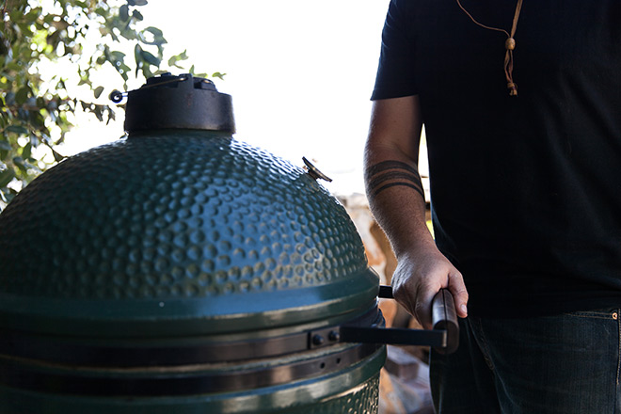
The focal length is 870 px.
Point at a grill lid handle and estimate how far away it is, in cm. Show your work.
Pixel: (413, 336)
Edge pixels: (340, 334), (457, 324)
Size in the image = sqrt((457 - 340)^2 + (334 - 324)^2) = 117 px
True size: about 18.0 cm
Depth = focal length * true size / size in the image = 870 * 18.0 / 117 = 133.8 cm
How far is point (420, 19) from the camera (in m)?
1.91
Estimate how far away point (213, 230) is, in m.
1.28
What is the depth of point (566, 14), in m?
1.71
